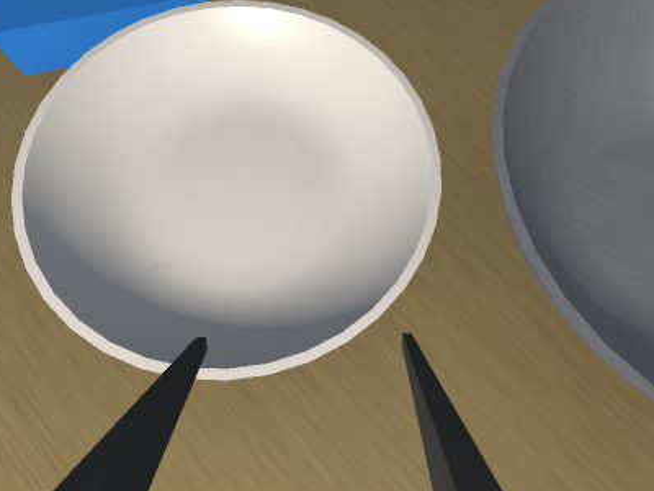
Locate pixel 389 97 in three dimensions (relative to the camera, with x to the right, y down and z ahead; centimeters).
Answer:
(2.2, -5.2, 16.1)

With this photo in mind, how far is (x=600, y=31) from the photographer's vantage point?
0.16 metres

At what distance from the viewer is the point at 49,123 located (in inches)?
5.96

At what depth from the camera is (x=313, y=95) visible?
0.17 meters

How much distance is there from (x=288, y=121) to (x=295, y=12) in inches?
1.52

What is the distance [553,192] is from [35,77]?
0.20 m

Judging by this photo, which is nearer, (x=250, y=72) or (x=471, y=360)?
(x=471, y=360)

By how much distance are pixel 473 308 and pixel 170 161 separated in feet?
0.39

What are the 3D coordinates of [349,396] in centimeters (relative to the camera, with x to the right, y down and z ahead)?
(0.7, 4.9, 14.6)

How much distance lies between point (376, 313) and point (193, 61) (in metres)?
0.12

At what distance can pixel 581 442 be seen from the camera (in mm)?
143

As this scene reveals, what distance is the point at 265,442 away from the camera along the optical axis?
0.14 meters

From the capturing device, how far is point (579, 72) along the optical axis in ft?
0.55

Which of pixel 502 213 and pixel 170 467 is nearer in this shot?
pixel 170 467

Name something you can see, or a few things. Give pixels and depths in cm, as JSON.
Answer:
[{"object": "bowl", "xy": [226, 189], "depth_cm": 16.5}]

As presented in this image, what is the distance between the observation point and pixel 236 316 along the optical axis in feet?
0.48

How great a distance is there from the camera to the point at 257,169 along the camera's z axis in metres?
0.17
